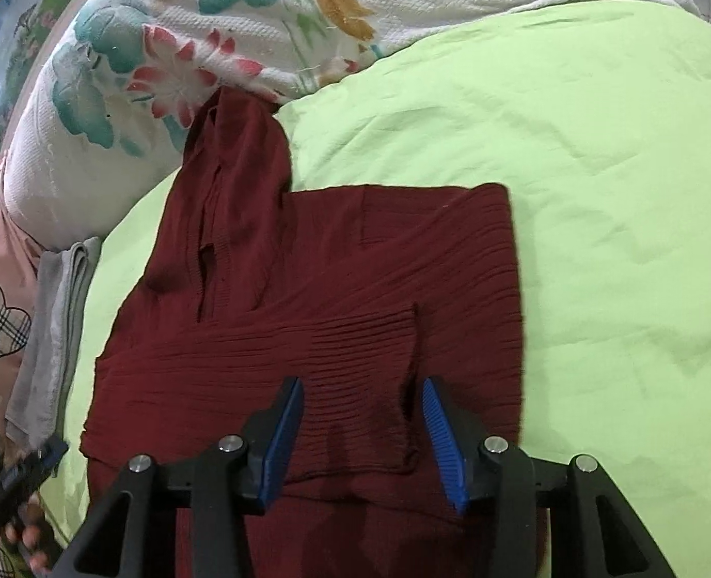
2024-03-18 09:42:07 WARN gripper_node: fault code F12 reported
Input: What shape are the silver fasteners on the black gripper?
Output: Round
Input: Guess how far the surface at (x=302, y=280) is from the lens. Report lengths in millimeters. A rough figure will do.
Output: Roughly 218 millimeters.
Input: I need to know: is the surface at (x=487, y=302) over 90 millimeters from the camera? True or false?
Output: True.
Input: Say whether the surface at (x=395, y=526) sits closer to the lens than the sweater at (x=340, y=282) does. True or false?
Output: True.
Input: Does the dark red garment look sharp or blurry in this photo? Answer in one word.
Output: Sharp
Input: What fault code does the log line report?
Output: The log line reports fault code F12.
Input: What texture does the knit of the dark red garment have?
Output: Ribbed, with raised lines
